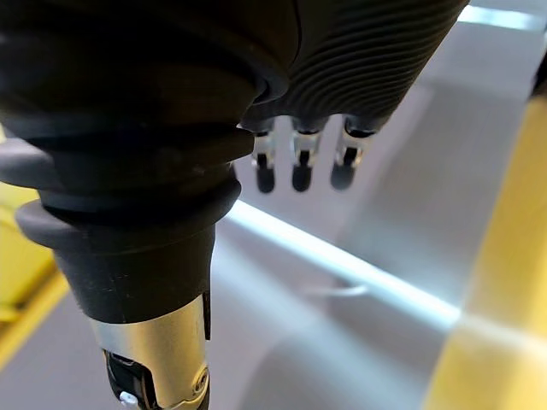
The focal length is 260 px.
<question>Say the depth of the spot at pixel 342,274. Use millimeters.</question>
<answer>735 mm</answer>
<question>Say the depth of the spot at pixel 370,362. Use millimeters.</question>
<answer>627 mm</answer>
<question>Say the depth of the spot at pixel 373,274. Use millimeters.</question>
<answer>711 mm</answer>
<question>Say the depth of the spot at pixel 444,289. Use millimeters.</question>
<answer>649 mm</answer>
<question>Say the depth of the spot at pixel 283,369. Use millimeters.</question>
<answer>672 mm</answer>
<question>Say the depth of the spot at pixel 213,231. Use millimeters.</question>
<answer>56 mm</answer>
